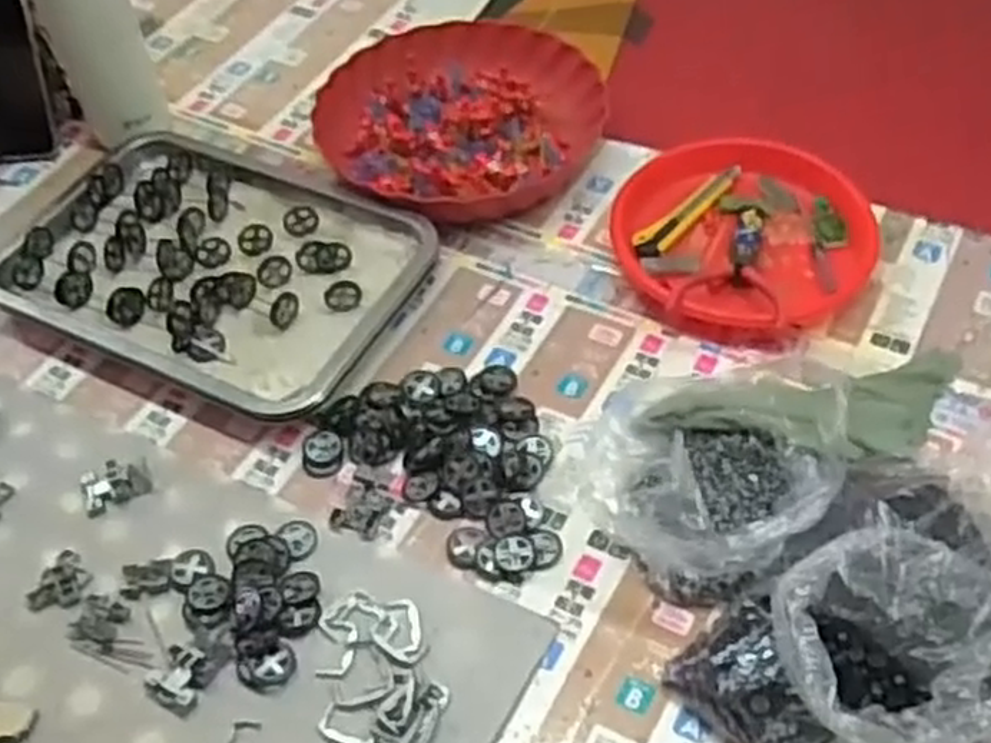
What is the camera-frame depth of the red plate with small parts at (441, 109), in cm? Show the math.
Opposite edges: (312, 120), (607, 120)
Real size across the view ~ 25.4 cm
Size in pixels = 607 - 312 = 295 px
Focal length ~ 1020 px
Depth = focal length * real size / size in pixels = 1020 * 25.4 / 295 = 87.8 cm
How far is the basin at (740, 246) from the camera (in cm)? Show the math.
Opposite edges: (608, 237), (881, 237)
Real size across the view ~ 21.1 cm
Size in pixels = 881 - 608 = 273 px
Depth = focal length * real size / size in pixels = 1020 * 21.1 / 273 = 78.8 cm
